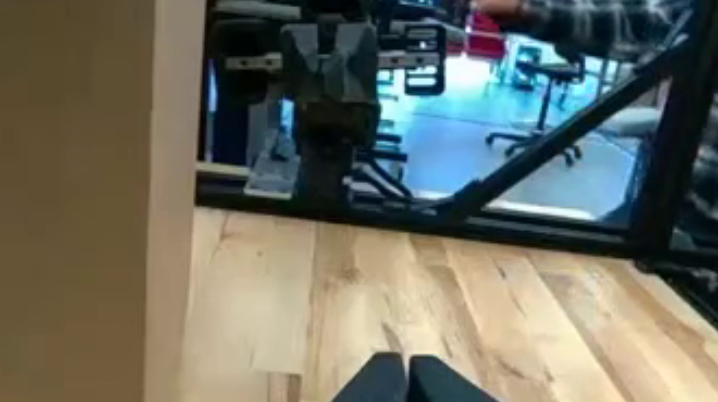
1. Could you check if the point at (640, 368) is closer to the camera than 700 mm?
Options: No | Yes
Yes
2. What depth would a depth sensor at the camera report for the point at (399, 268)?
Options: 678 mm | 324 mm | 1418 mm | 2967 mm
678 mm
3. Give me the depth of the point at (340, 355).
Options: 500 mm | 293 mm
500 mm
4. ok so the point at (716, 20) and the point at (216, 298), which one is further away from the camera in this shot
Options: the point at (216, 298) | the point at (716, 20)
the point at (716, 20)
